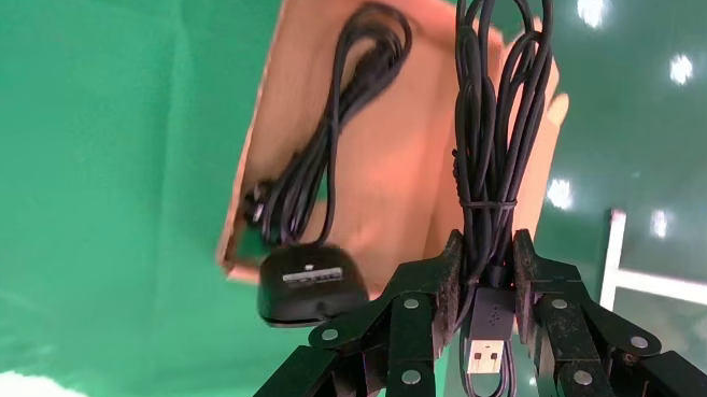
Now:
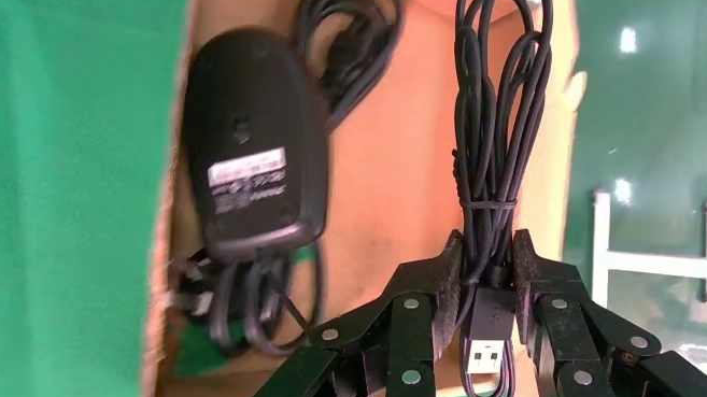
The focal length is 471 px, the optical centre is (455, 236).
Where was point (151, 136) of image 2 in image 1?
[243, 100]
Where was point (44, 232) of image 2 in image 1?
[178, 151]
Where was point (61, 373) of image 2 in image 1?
[178, 237]
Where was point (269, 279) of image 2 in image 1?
[305, 200]
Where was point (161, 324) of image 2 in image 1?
[236, 218]
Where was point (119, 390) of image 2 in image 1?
[207, 255]
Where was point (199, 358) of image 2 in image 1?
[256, 247]
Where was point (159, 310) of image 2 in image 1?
[236, 209]
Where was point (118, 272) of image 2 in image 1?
[215, 182]
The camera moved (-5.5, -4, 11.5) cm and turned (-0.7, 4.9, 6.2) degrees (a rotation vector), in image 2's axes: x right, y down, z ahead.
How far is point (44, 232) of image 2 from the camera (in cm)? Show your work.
Same point in image 1: (178, 151)
Lens distortion: small
Corrected for the turn = (178, 151) rotated by (0.7, -4.9, -6.2) degrees = (112, 174)
Shift in x = 112 − 44 = 68 px
Pixels from centre = 112 − 455 = -343 px
Depth = (focal length × move right − pixels from centre × move ahead) / shift = (471 × (-5.5) − (-343) × 11.5) / 68 = (-2590.5 − (-3944.5)) / 68 = 1354 / 68 = 19.9 cm
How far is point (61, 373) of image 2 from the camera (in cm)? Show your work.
Same point in image 1: (178, 237)
Lens distortion: small
Corrected for the turn = (178, 237) rotated by (0.7, -4.9, -6.2) degrees = (123, 265)
Shift in y = 265 − 373 = -108 px
Pixels from centre = 265 − 236 = 29 px
Depth = (focal length × move down − pixels from centre × move ahead) / shift = (471 × (-4) − 29 × 11.5) / (-108) = (-1884 − 333.5) / (-108) = -2217.5 / (-108) = 20.5 cm
